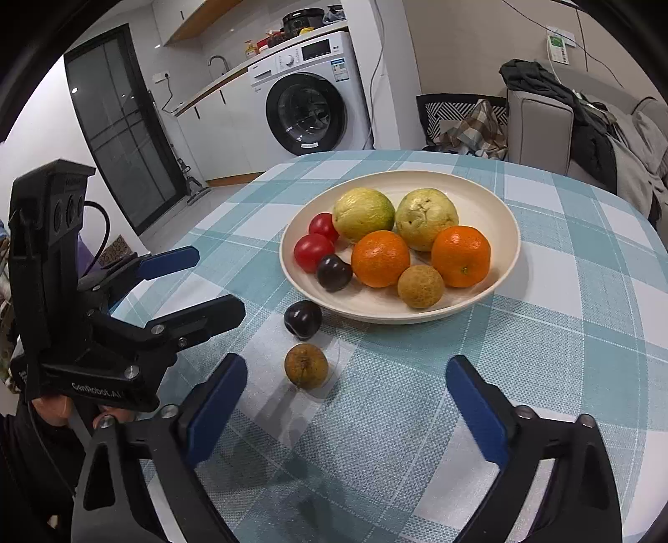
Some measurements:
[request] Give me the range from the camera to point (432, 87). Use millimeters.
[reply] about 1096 millimeters
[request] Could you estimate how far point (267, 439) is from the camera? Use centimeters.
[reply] about 12.7 centimeters
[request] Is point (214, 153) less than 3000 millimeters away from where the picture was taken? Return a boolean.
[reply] true
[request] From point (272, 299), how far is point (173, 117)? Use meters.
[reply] about 2.495 meters
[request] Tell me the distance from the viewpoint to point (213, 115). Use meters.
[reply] about 1.373 meters
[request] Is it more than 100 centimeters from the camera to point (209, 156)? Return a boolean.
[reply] true
